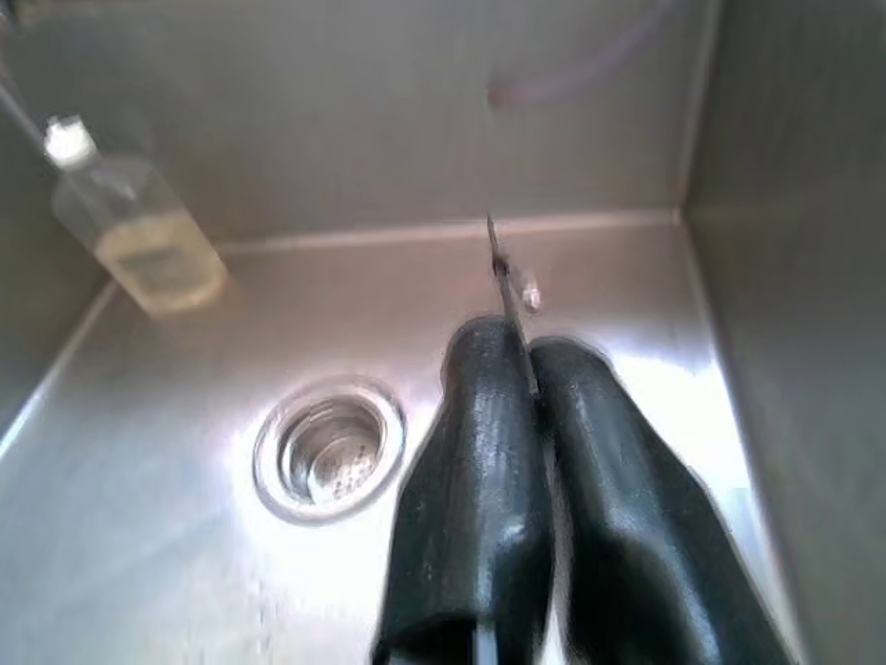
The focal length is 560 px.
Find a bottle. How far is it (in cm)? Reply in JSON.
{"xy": [136, 229], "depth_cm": 42.0}
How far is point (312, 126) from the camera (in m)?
0.41
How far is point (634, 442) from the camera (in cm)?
6.6
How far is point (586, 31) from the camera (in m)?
0.34
